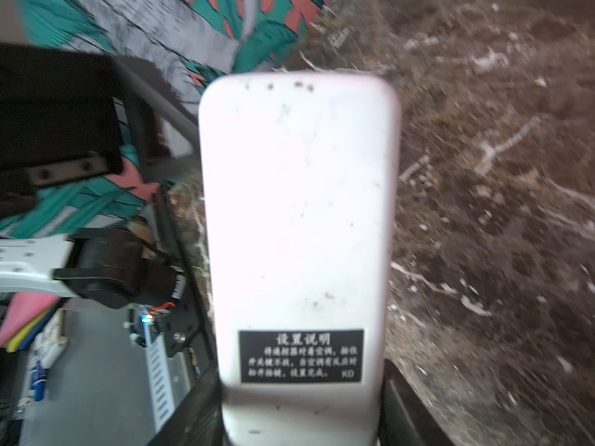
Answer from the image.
Taking the surface at (326,99) as the reference, how far behind it is the surface at (417,104) in depth? -> 0.255 meters
How much farther into the scene does the surface at (232,66) lie than the black label at (301,356)? -> 0.506 meters
Please tell me the depth of the surface at (489,246) as seen from the camera. -> 0.215 meters
For the log: distance between the surface at (489,246) and the surface at (71,90)? -> 0.305 meters
What's the range from the camera to the surface at (26,247)? -> 0.296 meters
The black label at (301,356) is how far from the surface at (326,99)? -> 0.066 meters
Find the distance between the surface at (141,352) and the camera. -> 0.396 meters
From this vantage point, how far off is the surface at (71,90)? -> 0.130 meters
